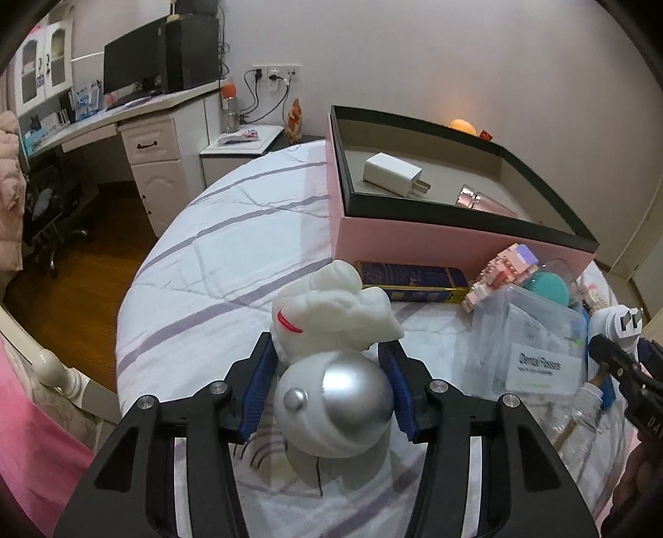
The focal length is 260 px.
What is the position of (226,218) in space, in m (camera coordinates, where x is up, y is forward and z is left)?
(0.043, 0.189, 0.079)

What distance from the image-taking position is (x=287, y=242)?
177mm

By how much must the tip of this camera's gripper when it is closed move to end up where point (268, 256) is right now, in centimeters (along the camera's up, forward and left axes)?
(4.6, 3.5, 3.7)

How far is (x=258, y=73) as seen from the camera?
3.146ft

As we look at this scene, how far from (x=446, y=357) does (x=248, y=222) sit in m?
0.165

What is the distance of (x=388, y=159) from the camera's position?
236mm

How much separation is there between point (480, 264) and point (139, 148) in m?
1.162

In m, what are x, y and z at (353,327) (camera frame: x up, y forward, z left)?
(-0.019, 0.087, -0.010)

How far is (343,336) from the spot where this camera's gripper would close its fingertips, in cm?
4.6

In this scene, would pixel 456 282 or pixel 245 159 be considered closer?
pixel 456 282

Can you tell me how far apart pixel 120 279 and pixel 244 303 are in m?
1.296

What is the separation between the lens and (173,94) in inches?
27.62

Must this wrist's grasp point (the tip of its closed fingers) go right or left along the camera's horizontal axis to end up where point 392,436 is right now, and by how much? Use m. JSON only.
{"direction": "right", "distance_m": 0.031}

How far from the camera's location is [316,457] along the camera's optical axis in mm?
88

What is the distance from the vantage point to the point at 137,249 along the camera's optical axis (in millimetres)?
1117

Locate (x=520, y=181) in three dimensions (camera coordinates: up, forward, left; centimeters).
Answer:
(13.2, 27.0, -28.1)

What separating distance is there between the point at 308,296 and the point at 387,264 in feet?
0.271

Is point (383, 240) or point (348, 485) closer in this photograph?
point (348, 485)

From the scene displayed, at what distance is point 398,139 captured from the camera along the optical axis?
0.995 ft

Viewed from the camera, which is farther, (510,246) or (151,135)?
(151,135)

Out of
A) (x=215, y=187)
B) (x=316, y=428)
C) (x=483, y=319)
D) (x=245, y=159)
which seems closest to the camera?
(x=316, y=428)

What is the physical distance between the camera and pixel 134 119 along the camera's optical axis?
0.647m

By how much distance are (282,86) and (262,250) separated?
4.139 ft

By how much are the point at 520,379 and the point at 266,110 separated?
4.667 ft

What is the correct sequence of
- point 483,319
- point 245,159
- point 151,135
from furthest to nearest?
point 245,159 → point 151,135 → point 483,319

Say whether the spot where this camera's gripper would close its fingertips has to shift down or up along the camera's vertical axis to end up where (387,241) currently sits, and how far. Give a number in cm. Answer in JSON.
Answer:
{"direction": "up", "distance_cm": 5.3}

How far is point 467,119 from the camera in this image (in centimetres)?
102.8
